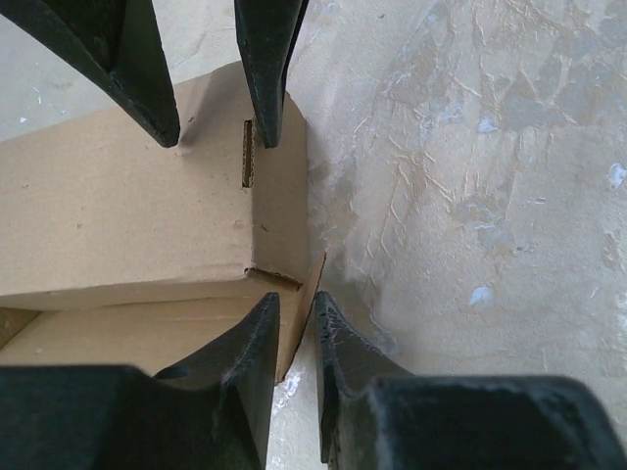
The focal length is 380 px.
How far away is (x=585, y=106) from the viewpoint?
0.518 feet

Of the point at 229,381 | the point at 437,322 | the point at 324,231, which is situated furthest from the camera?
the point at 324,231

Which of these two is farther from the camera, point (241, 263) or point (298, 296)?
point (298, 296)

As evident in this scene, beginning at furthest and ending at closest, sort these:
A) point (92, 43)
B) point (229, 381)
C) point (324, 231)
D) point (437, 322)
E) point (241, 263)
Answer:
point (324, 231), point (437, 322), point (241, 263), point (92, 43), point (229, 381)

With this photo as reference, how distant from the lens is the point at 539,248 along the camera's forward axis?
0.15m

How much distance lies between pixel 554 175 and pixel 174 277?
158mm

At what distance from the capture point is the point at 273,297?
0.14 meters

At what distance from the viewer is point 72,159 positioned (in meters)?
0.18

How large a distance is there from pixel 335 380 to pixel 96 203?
0.487 feet

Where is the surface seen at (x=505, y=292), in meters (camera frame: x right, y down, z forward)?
(0.075, 0.022, 0.152)

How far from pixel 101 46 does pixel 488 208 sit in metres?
0.15

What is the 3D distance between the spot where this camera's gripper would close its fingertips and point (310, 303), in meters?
0.02

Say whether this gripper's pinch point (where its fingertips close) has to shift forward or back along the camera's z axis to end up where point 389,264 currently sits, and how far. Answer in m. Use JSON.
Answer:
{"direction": "forward", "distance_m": 0.023}

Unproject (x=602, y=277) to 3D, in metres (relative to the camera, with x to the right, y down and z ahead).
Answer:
(0.107, 0.015, 0.141)

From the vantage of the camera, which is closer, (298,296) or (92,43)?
(92,43)

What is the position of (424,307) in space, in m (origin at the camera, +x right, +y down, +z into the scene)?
(0.045, 0.029, 0.161)

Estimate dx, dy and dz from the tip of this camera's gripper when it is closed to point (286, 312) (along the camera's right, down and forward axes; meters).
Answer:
(-0.006, 0.008, 0.021)

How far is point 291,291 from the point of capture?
168mm

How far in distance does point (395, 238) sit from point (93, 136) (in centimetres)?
15.2

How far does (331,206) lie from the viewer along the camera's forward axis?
7.41 inches

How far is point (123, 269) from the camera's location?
0.15 metres

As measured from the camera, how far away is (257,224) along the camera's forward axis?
0.457 ft

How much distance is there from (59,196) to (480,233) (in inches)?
7.65

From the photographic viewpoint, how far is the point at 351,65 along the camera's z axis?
0.20 metres

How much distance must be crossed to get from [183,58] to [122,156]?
0.389ft

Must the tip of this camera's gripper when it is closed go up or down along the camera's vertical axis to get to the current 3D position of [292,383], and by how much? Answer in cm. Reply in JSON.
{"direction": "down", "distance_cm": 4.1}

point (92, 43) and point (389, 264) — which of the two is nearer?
point (92, 43)
